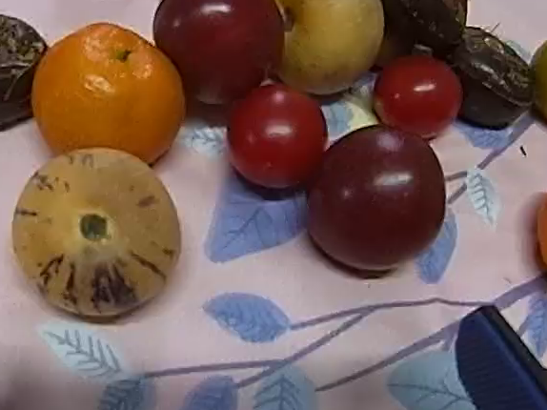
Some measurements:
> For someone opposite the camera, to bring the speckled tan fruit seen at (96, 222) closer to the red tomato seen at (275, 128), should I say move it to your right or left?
left
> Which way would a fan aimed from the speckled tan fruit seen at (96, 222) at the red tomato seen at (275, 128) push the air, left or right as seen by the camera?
right
